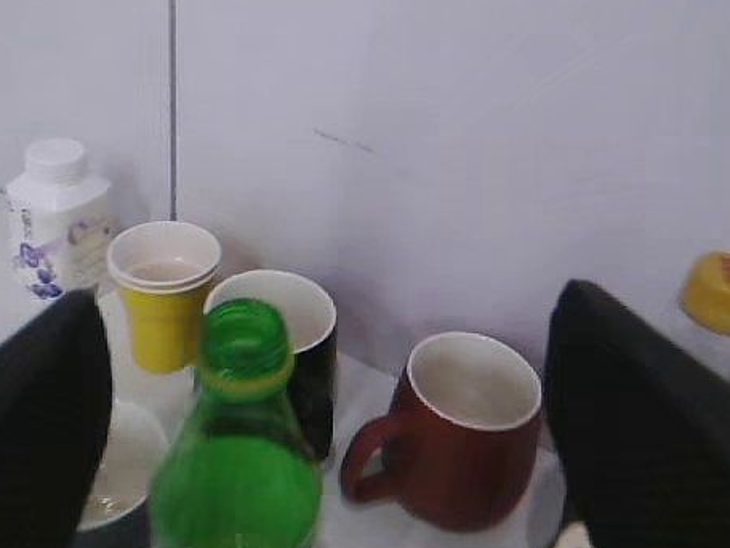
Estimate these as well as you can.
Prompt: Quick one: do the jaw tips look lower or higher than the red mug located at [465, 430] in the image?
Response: In the image, the jaw tips appear higher than the red mug located at [465, 430].

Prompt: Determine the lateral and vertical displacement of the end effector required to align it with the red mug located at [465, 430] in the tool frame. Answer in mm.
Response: It's 70 millimetres to the right and 207 millimetres down in the gripper's frame.

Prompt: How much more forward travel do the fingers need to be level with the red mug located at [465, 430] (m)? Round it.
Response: 0.21 metres ahead.

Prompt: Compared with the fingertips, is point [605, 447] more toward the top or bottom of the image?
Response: Point [605, 447] is closer to the bottom edge than the fingertips.

